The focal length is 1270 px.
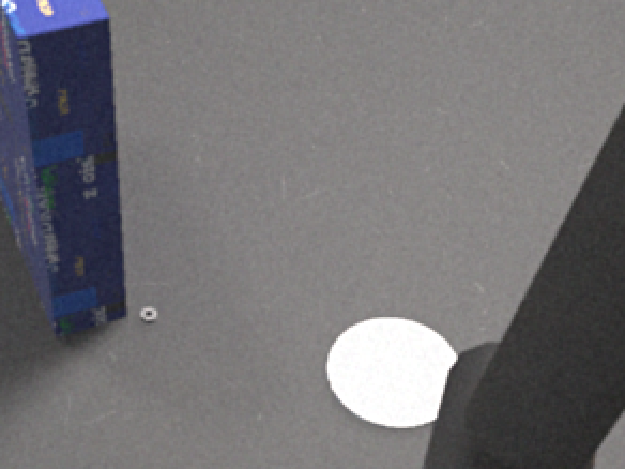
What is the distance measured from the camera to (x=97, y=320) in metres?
0.877

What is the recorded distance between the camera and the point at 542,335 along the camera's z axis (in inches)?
21.00

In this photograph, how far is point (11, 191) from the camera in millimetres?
878

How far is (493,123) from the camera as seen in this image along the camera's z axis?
1054mm

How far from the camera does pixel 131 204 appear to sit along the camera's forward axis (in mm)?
963

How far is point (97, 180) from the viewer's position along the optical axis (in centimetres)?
78.0

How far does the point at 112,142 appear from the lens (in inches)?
30.01
